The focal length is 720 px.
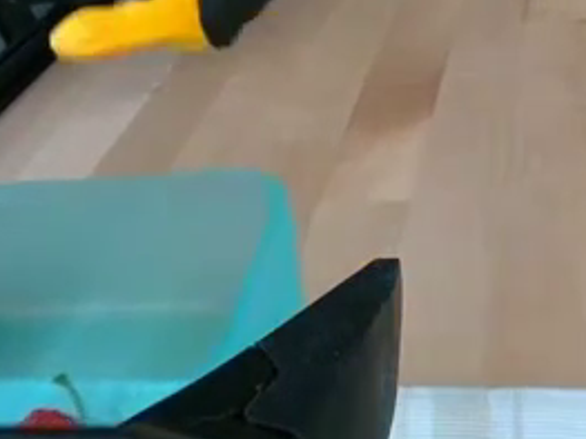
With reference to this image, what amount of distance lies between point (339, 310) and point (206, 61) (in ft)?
1.466

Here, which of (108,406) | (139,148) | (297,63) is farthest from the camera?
(297,63)

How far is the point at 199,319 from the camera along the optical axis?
0.329m

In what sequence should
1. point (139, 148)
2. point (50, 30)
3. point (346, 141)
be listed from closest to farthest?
1. point (346, 141)
2. point (139, 148)
3. point (50, 30)

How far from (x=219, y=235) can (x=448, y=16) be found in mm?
270

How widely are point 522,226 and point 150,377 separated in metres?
0.170

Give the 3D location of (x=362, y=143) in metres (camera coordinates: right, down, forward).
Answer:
(0.039, -0.042, 0.400)

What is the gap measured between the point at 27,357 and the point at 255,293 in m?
0.140

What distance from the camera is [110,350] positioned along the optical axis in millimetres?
329

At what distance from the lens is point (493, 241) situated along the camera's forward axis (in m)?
0.319

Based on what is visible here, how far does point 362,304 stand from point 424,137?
0.311 m

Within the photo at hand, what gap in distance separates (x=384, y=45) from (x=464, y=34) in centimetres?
5.4

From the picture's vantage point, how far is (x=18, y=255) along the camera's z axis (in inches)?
13.34

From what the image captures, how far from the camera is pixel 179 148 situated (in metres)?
0.440

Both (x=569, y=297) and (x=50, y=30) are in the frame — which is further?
(x=50, y=30)

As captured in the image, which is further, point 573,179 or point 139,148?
point 139,148

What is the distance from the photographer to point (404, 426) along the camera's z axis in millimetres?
258

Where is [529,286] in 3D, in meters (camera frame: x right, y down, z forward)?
(0.099, 0.029, 0.295)

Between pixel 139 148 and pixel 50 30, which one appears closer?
pixel 139 148

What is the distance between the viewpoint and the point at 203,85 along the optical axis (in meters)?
0.488

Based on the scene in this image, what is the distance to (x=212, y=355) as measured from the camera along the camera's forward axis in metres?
0.312

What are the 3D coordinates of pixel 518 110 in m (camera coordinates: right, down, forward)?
(0.125, -0.061, 0.387)

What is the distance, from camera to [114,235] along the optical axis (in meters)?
0.316
